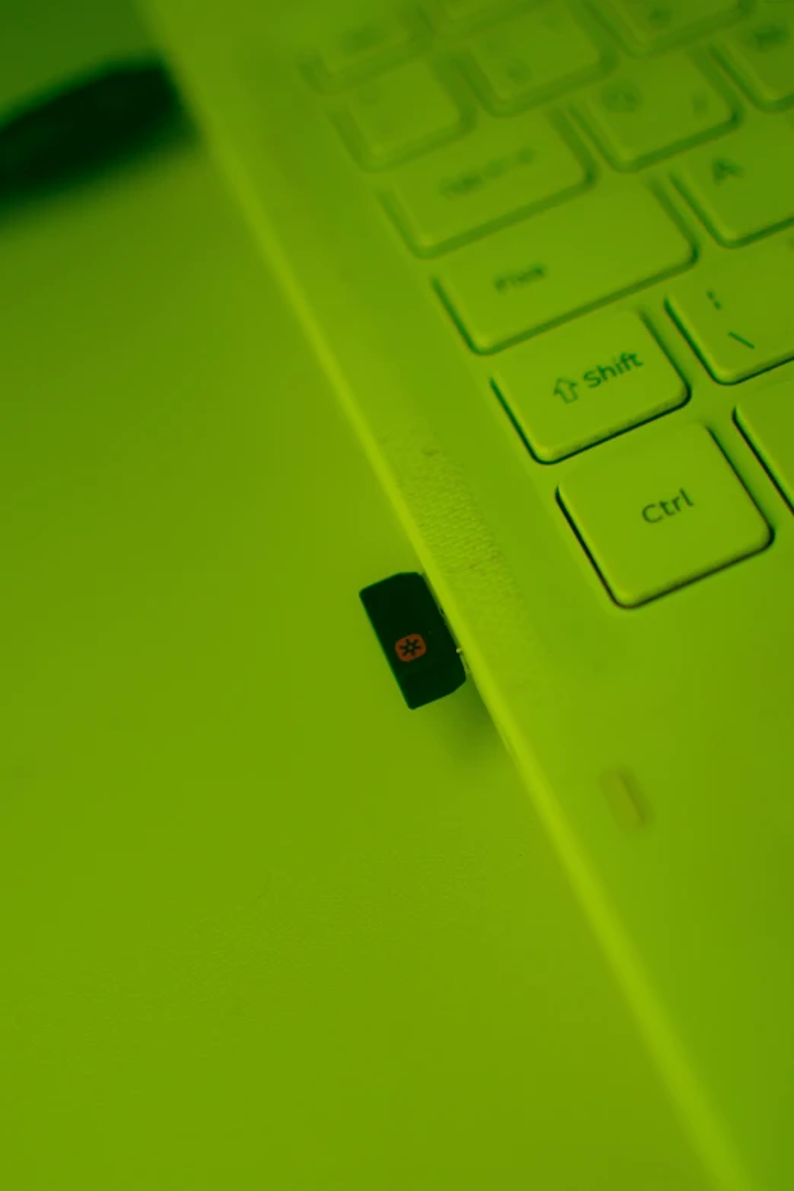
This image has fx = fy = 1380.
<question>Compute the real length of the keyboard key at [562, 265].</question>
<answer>0.027 m.</answer>
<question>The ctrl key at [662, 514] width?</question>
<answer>0.019 m.</answer>
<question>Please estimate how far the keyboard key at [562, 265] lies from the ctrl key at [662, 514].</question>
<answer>0.033 m.</answer>
